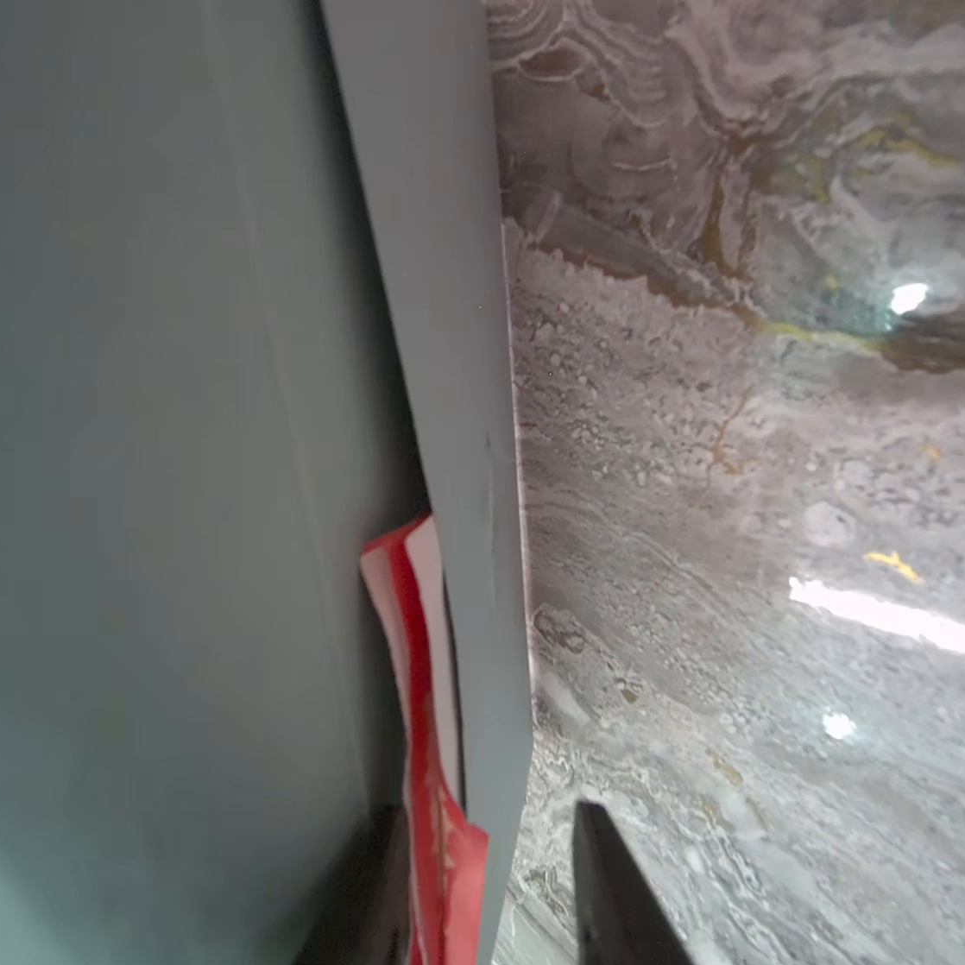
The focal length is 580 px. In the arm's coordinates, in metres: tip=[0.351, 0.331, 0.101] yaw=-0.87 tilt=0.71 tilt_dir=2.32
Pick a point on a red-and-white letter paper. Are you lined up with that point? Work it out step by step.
Red-and-white letter paper: at (426, 717)
Where the gripper would land, going straight down: (707, 586)
Offset right in the image ≈ -0.015 m
Offset up in the image ≈ 0.015 m (measured in the arm's xy plane; from this camera angle, the point appears below the landing spot)
Image right, in the arm's axes = (cos(yaw), sin(yaw)) = (cos(-0.87), sin(-0.87)) = (0.645, -0.764)
Image up, in the arm's axes = (-sin(yaw), cos(yaw)) = (0.764, 0.645)
Move = offset right × image right + offset up × image up = -0.015 × (0.645, -0.764) + 0.015 × (0.764, 0.645) = (0.002, 0.021) m
Goal = tip + move = (0.351, 0.331) + (0.002, 0.021) = (0.353, 0.352) m
Length of the move = √(0.002² + 0.021²) = 0.021 m
Lined up (within 0.02 m)? 0.021 ≥ 0.02, so no
